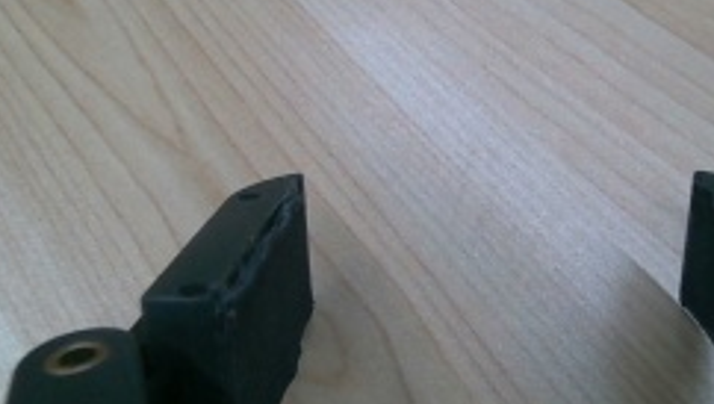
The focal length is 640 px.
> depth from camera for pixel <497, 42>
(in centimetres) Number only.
13.4
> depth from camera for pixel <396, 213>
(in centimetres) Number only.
11.7
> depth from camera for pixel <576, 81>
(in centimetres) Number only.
12.8
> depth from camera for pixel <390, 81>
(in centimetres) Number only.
13.1
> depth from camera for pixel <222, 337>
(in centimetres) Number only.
6.5
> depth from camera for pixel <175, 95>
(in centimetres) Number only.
13.4
